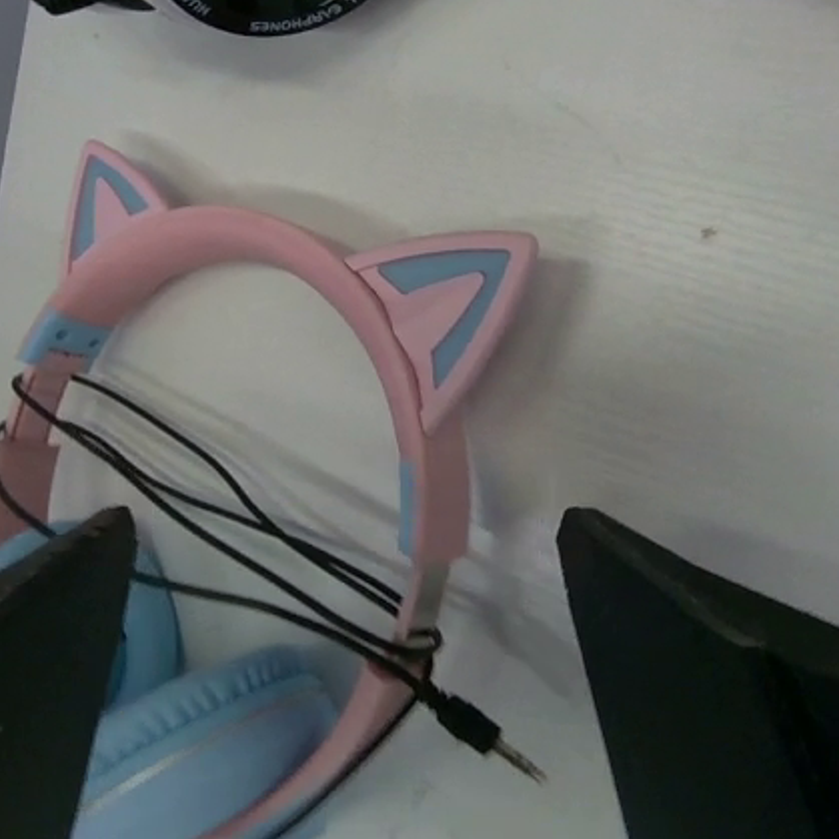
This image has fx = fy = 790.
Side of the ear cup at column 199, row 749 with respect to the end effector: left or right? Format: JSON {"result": "left"}
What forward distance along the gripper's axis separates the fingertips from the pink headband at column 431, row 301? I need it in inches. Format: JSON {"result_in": 2.4}
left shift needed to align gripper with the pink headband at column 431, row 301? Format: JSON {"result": false}
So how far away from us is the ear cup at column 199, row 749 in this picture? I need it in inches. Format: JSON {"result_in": 7.4}
